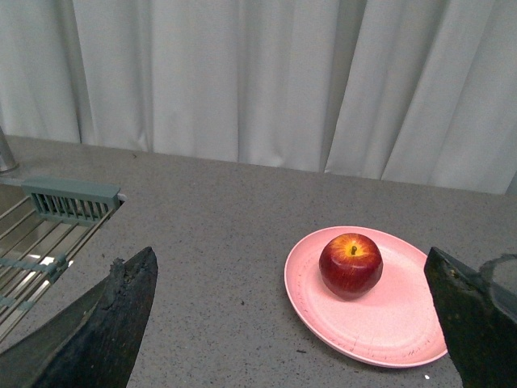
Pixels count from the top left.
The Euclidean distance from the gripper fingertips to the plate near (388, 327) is 36.2 cm.
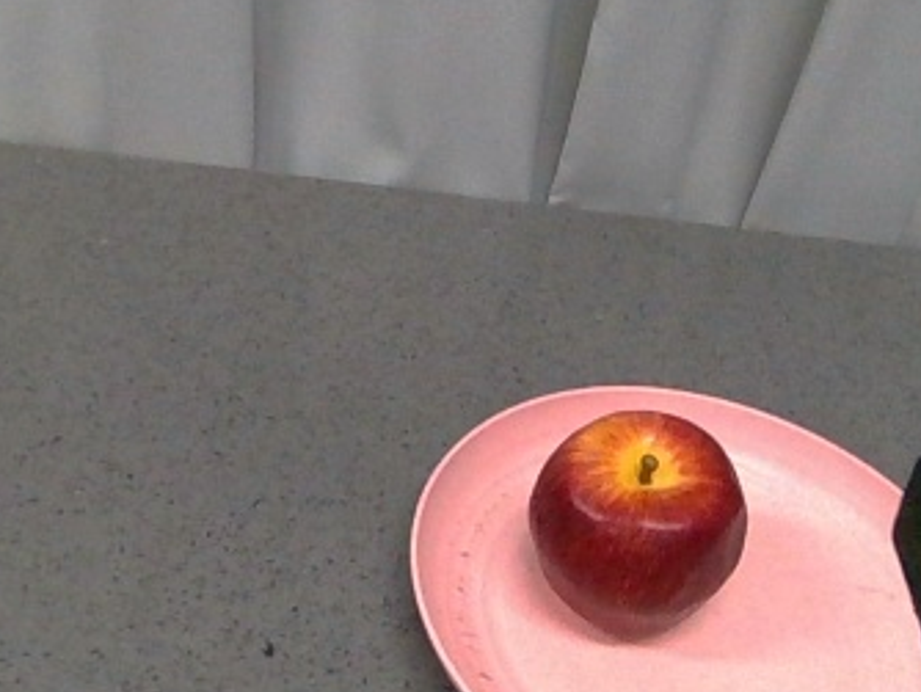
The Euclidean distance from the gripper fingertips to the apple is 32.2 cm.
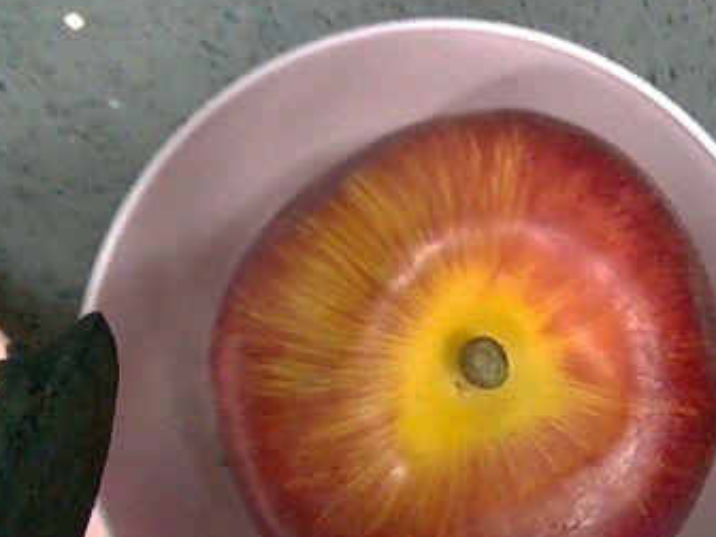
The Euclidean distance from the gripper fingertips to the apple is 1.1 cm.
